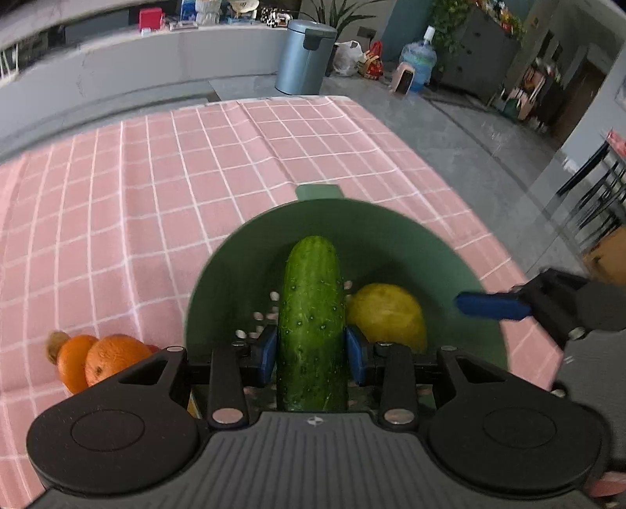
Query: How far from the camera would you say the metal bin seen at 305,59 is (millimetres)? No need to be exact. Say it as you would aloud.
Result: One thousand one hundred twenty-five millimetres
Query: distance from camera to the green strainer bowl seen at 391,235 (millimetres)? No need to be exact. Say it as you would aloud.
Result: Two hundred eight millimetres
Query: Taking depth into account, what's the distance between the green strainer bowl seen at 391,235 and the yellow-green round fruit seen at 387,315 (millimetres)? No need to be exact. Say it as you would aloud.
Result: Sixty-three millimetres
